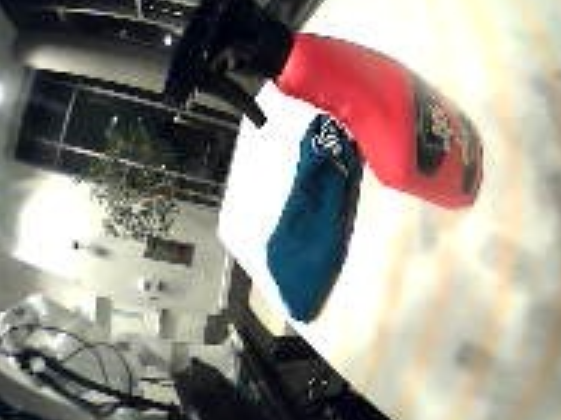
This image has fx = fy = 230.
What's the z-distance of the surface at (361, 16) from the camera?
~42.5cm
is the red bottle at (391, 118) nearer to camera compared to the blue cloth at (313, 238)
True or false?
true
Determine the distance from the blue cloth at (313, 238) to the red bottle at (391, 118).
~24.8cm
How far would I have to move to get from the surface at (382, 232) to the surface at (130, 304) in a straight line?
~367.4cm
